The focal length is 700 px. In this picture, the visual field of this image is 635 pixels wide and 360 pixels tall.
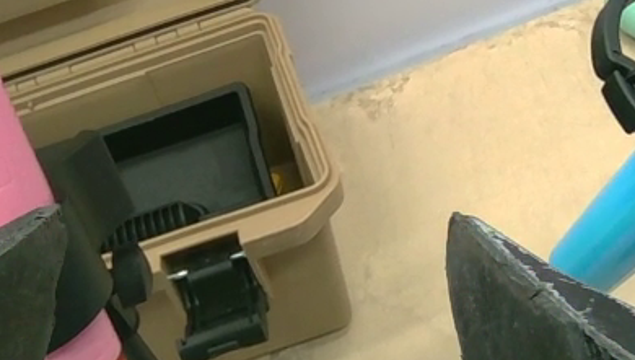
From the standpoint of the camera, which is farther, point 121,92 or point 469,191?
point 469,191

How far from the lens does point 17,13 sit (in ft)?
1.855

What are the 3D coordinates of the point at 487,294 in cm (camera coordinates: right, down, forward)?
(2.8, 1.9, 12.0)

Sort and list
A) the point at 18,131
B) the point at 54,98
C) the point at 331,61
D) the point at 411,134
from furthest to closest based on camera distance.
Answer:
the point at 331,61 > the point at 411,134 > the point at 54,98 > the point at 18,131

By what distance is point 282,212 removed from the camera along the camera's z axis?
431 millimetres

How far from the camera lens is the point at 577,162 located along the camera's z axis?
633mm

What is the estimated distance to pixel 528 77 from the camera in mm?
724

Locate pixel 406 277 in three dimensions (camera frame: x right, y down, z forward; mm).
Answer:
(72, 79, 589)

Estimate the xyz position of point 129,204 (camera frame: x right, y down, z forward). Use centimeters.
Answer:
(-8.2, 1.0, 30.3)

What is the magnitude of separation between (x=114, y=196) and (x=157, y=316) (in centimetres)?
18.7

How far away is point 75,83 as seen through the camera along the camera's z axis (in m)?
0.583

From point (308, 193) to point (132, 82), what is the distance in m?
0.235

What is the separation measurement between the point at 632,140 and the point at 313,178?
0.336 metres

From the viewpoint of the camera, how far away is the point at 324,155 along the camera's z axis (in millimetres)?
456

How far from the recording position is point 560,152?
2.118ft

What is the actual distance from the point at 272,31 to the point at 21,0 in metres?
0.209

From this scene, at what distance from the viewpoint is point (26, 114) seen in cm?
58.4

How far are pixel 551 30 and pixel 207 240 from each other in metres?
0.509

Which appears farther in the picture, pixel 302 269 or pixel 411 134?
pixel 411 134

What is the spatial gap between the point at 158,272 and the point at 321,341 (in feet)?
0.615

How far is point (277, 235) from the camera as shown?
42.5 cm

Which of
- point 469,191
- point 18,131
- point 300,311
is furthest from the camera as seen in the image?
point 469,191
